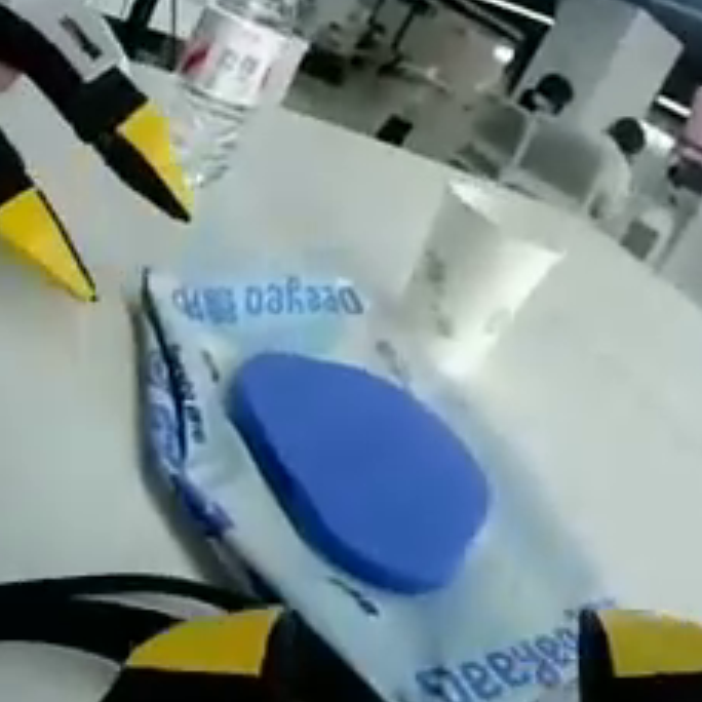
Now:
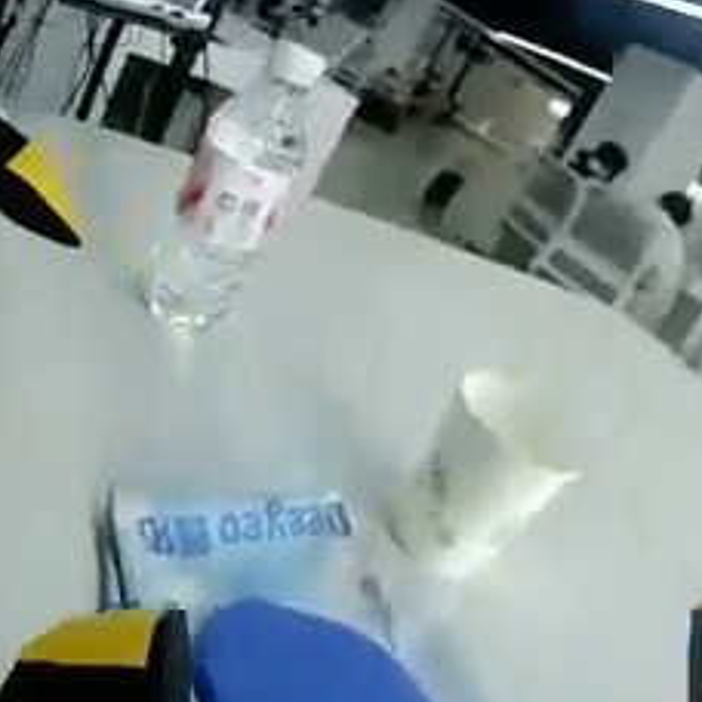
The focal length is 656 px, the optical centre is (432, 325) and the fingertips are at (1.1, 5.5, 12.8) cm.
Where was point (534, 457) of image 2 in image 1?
[522, 236]
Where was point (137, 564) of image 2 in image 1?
[173, 324]
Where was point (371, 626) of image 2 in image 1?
[389, 374]
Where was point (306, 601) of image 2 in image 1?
[329, 354]
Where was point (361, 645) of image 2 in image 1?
[383, 388]
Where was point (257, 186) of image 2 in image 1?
[255, 43]
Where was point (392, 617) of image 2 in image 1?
[409, 373]
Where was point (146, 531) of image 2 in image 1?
[178, 301]
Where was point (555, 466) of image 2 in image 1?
[543, 245]
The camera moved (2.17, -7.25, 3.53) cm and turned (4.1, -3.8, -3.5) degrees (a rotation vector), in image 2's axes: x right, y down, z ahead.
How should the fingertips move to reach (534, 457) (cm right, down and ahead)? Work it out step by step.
In image 1: (522, 236)
Lens distortion: small
Without the rotation = (522, 236) rotated by (-4.1, 3.8, 3.5) degrees = (570, 290)
Parallax in y = 290 - 457 = -167 px
Pixels from centre = 290 - 325 = -35 px
Depth = (focal length * move down - pixels from centre * move ahead) / parallax = (656 * (-7.25) - (-35) * 3.53) / (-167) = (-4756 - (-123.55)) / (-167) = -4632.45 / (-167) = 27.7 cm
Right of the camera = (x - centre x) * depth / focal length = (534 - 432) * 27.7 / 656 = 4.3 cm
Down from the camera = (y - centre y) * depth / focal length = (457 - 325) * 27.7 / 656 = 5.6 cm
From the fingertips = (right, down, depth) - fingertips = (4.3, 5.6, 27.7) - (1.1, 5.5, 12.8) = (3.2, 0.1, 14.9) cm
Would the fingertips close on that exact spot? no
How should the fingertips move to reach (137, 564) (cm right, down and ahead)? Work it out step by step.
In image 1: (173, 324)
Lens distortion: too large to triangulate
Depth by eye ≈ 20.0 cm
Right of the camera ≈ -10.3 cm
Down from the camera ≈ 8.3 cm
From the fingertips = (right, down, depth) - fingertips = (-10.3, 8.3, 20.0) - (1.1, 5.5, 12.8) = (-11.4, 2.8, 7.2) cm
Would the fingertips close on that exact spot? no
